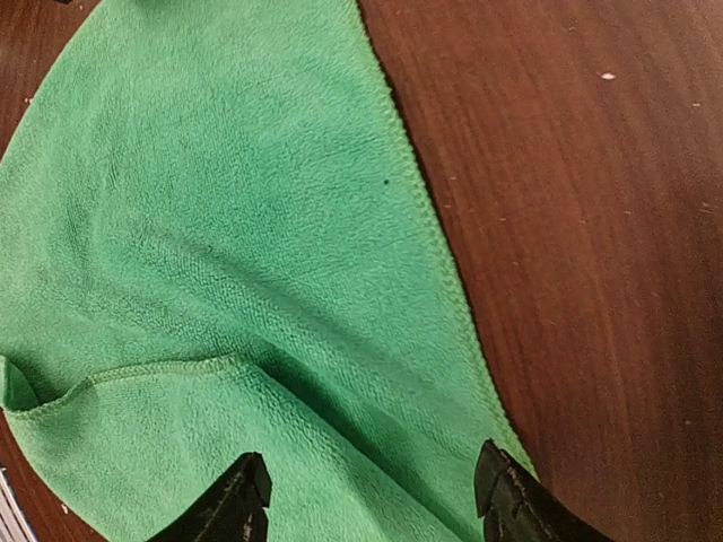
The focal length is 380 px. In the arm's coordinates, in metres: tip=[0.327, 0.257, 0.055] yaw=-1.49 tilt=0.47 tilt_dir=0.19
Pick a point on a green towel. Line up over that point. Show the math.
Green towel: pixel (229, 282)
Spot straight below the gripper: (379, 425)
Error right in the picture ≈ -0.054 m
Error up in the picture ≈ 0.053 m
Picture right, in the arm's axes = (cos(yaw), sin(yaw)) = (cos(-1.49), sin(-1.49)) = (0.081, -0.997)
Picture up, in the arm's axes = (-sin(yaw), cos(yaw)) = (0.997, 0.081)
Move = error right × picture right + error up × picture up = -0.054 × (0.081, -0.997) + 0.053 × (0.997, 0.081) = (0.048, 0.058) m
New position = tip + move = (0.327, 0.257) + (0.048, 0.058) = (0.375, 0.315) m
Distance to move = √(0.048² + 0.058²) = 0.075 m
Lined up before the move (within 0.02 m)? 0.075 ≥ 0.02, so no
